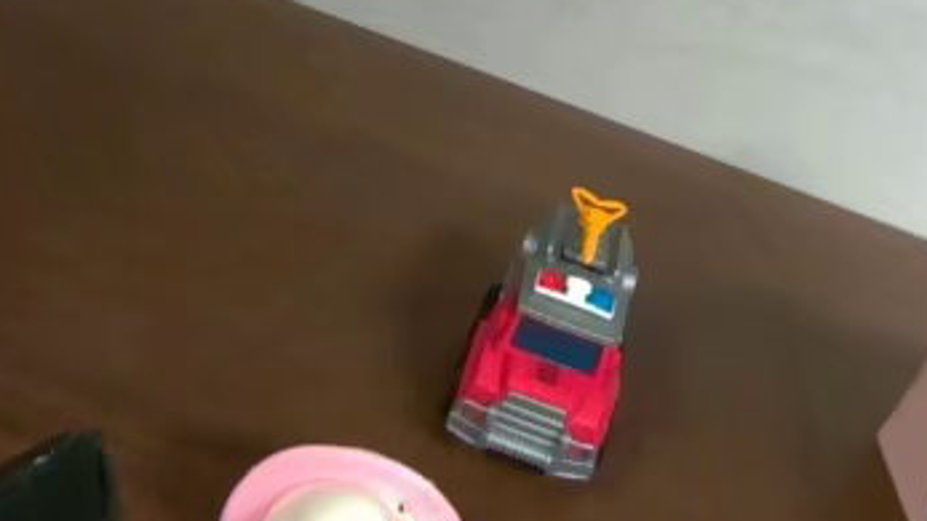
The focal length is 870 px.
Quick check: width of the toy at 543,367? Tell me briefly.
Around 5.3 centimeters across.
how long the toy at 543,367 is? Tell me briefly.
Around 10.6 centimeters, longest side.
